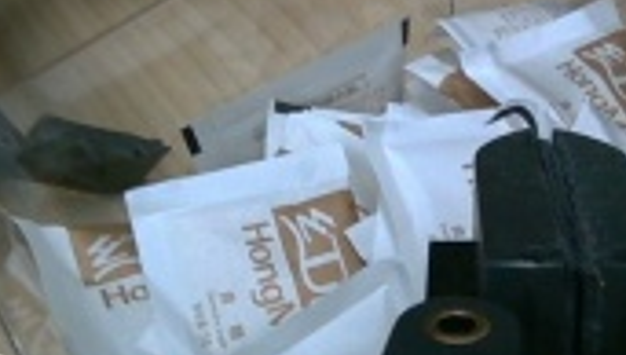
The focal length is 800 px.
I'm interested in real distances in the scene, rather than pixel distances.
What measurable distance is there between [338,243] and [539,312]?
0.10m

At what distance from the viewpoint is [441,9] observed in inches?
9.01

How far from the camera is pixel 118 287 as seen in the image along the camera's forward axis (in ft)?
0.63

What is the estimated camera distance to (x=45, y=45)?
319 millimetres

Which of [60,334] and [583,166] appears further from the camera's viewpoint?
[60,334]

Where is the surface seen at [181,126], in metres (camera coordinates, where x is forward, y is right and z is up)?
(0.217, -0.033, 0.013)

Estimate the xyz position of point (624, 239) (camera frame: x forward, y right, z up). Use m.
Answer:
(0.079, 0.032, -0.007)

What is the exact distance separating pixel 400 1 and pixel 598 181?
0.462 feet

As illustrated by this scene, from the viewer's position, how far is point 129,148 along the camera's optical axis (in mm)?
213

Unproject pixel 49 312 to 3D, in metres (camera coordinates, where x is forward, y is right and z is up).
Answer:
(0.174, -0.051, -0.027)

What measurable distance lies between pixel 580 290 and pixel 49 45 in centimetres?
27.6

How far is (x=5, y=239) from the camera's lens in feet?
0.61

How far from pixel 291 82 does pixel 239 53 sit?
0.01 m

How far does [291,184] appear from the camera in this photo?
0.624ft

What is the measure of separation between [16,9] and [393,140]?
20.4cm

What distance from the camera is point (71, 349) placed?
0.553 feet

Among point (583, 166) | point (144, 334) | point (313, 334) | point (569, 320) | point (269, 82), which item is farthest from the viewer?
point (269, 82)

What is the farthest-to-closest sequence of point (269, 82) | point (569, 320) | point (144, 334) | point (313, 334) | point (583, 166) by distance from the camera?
point (269, 82), point (144, 334), point (313, 334), point (583, 166), point (569, 320)

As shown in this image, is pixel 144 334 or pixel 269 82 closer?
pixel 144 334

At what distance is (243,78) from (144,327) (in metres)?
0.07

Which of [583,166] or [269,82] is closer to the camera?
[583,166]

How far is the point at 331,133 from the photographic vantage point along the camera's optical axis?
199mm

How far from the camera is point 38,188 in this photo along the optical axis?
20.3 centimetres
